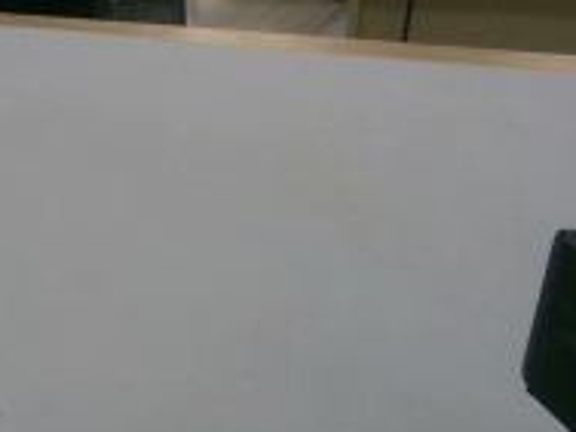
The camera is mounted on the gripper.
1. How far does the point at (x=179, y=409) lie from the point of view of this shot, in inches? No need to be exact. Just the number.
7
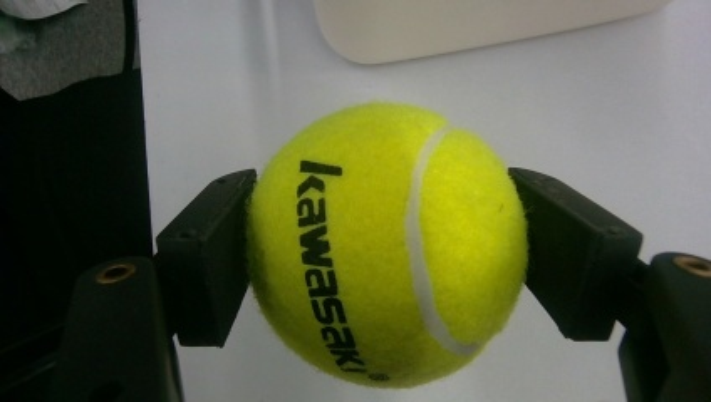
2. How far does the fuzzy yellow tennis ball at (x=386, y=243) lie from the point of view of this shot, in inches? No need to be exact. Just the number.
3
